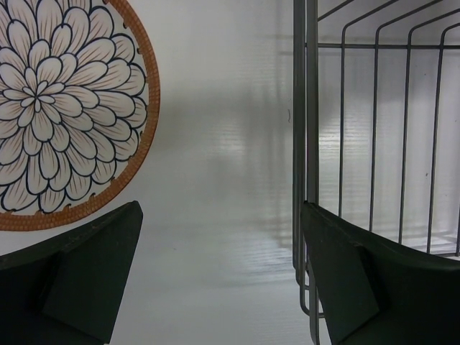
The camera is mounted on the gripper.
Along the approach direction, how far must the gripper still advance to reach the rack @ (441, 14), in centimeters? 19.2 centimeters
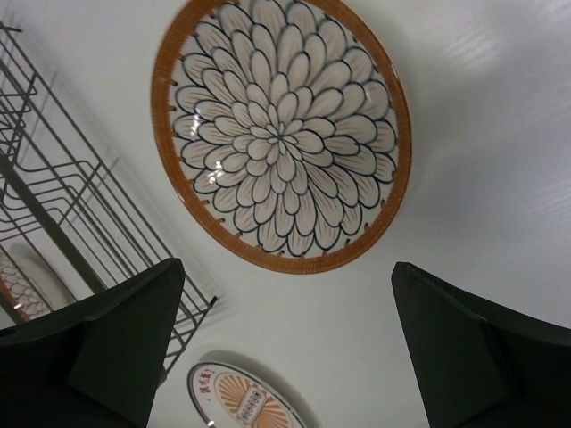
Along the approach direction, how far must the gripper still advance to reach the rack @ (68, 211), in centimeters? 23.6 centimeters
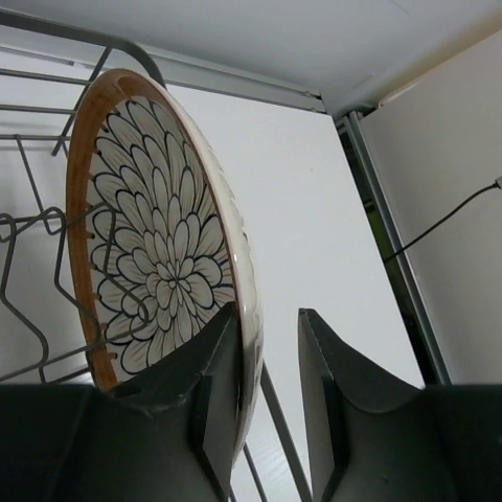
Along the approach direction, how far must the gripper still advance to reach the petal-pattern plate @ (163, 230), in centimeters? 5.8 centimeters
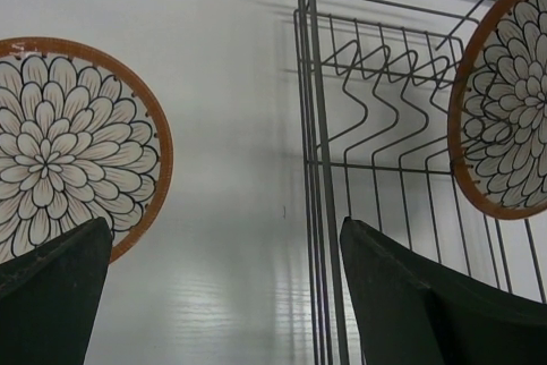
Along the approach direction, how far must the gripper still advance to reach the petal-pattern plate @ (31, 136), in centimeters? 17.9 centimeters
